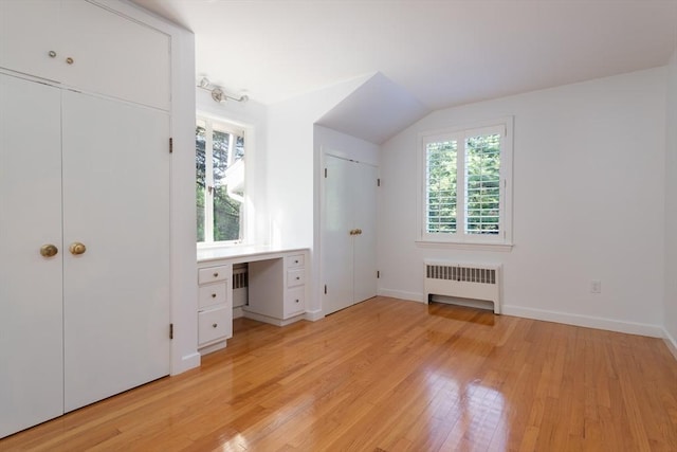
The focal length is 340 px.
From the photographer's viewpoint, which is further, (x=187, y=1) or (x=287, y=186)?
(x=287, y=186)

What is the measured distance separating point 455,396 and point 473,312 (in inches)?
79.5

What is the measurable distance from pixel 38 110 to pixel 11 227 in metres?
0.62

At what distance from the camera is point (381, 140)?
4621 mm

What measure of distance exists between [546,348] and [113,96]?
12.2ft

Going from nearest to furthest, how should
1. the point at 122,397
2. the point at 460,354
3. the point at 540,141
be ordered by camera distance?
the point at 122,397, the point at 460,354, the point at 540,141

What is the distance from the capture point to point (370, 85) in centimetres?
335

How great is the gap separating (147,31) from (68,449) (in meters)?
2.40

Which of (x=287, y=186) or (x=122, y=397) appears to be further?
(x=287, y=186)

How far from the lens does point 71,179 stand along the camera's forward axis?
190 centimetres

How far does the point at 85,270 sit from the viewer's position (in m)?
1.95

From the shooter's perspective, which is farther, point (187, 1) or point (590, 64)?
point (590, 64)

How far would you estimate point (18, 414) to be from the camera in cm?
171

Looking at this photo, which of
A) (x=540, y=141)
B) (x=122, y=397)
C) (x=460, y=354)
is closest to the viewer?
(x=122, y=397)

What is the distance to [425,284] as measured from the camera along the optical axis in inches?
170

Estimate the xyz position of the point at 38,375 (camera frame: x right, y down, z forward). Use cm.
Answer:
(-157, 78, 177)

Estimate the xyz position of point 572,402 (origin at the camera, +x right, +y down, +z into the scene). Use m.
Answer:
(1.40, 1.05, 2.01)

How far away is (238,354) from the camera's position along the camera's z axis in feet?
8.97

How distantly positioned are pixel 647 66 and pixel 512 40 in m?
1.53

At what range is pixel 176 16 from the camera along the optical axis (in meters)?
2.27

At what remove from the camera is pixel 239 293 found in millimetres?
3736

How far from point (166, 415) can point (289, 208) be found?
2358 millimetres

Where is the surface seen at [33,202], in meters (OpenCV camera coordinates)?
(-1.59, -0.12, 1.76)
